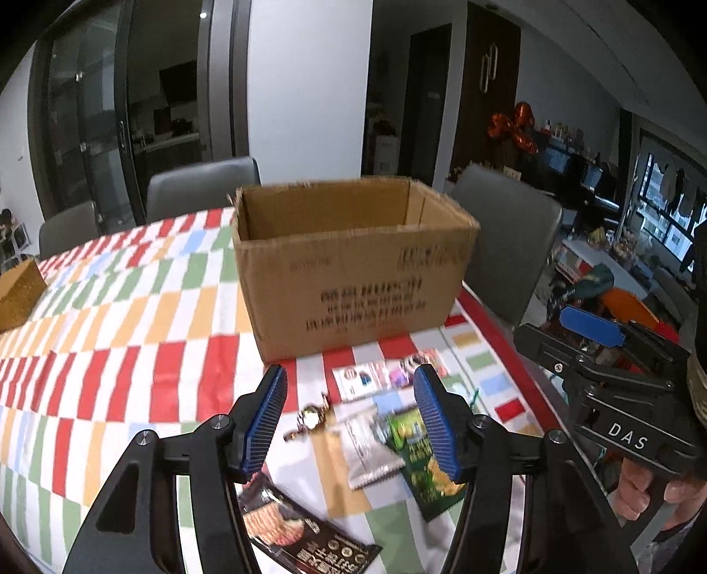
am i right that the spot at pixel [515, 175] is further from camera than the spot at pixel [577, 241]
Yes

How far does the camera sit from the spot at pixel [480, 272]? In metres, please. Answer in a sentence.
The depth is 0.756 m.

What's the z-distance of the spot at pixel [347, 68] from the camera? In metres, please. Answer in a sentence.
It's roughly 0.975 m from the lens.

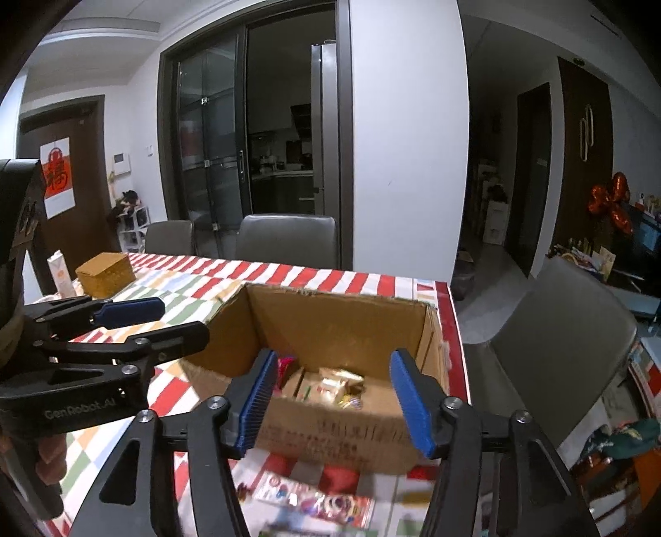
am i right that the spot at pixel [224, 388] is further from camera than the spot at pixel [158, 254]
No

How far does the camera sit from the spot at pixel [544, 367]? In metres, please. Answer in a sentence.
The depth is 0.448 m.

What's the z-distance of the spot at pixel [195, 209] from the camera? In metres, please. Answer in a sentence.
It's roughly 1.790 m from the lens.

